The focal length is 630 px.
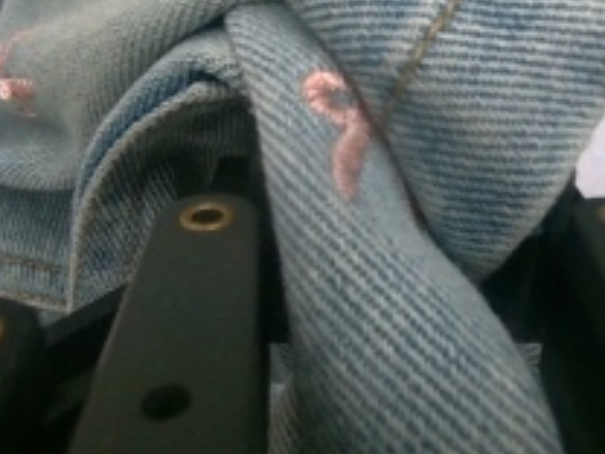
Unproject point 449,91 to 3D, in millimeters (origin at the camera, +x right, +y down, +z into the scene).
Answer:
(18, -16, 74)

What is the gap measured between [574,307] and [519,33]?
3.4cm

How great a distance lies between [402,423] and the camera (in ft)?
0.215

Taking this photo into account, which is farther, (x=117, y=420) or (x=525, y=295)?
(x=525, y=295)

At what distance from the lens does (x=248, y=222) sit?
0.264ft

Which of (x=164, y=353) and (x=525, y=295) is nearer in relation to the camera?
(x=164, y=353)

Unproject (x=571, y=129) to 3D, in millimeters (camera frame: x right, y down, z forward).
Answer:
(33, -12, 74)

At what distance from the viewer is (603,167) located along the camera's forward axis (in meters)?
0.320

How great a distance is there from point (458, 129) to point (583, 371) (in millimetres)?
32

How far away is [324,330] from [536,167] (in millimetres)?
32

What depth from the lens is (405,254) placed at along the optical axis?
7.3cm

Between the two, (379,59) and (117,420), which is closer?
(117,420)

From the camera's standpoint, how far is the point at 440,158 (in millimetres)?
77

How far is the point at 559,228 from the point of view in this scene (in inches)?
3.21

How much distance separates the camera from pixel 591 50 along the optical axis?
72 millimetres

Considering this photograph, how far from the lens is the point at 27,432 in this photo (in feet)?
0.212

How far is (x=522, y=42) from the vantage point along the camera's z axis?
7.3 cm

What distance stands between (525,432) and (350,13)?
52mm

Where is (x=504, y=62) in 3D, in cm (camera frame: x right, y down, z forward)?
(2.4, -2.0, 7.3)

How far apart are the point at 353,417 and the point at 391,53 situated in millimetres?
42

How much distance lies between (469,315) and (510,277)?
0.066 ft
